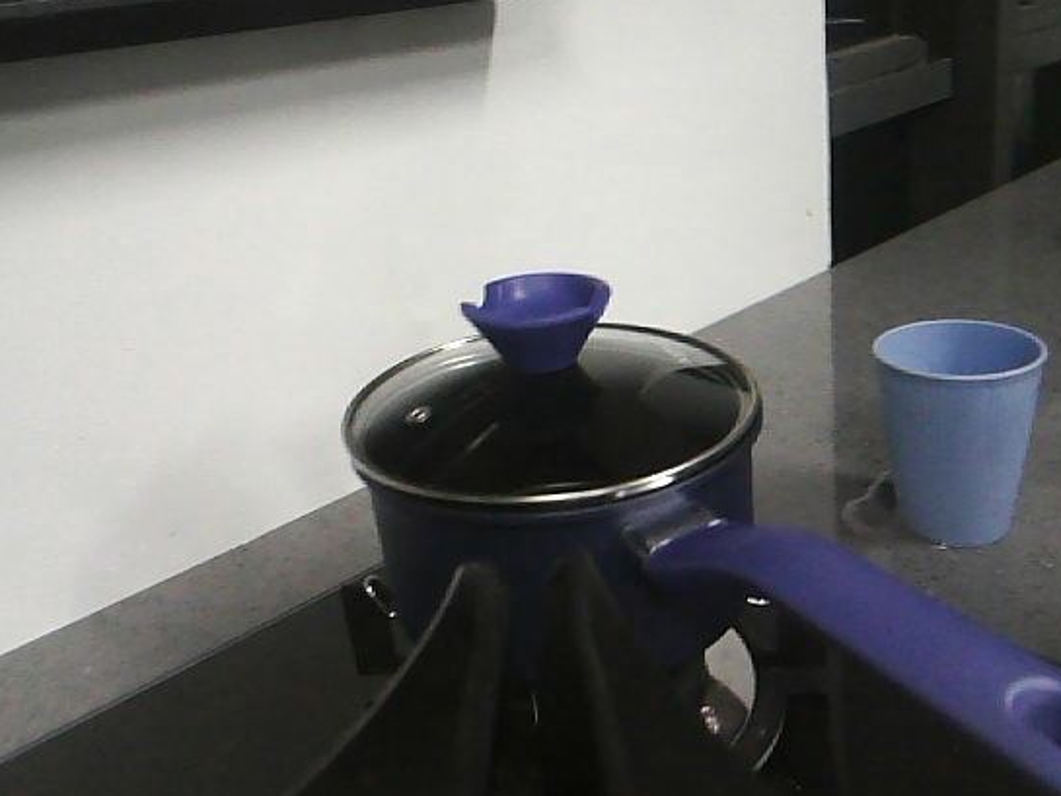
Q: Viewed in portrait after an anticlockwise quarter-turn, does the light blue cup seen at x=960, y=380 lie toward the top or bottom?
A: Top.
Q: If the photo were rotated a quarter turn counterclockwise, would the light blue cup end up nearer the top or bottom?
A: Top.
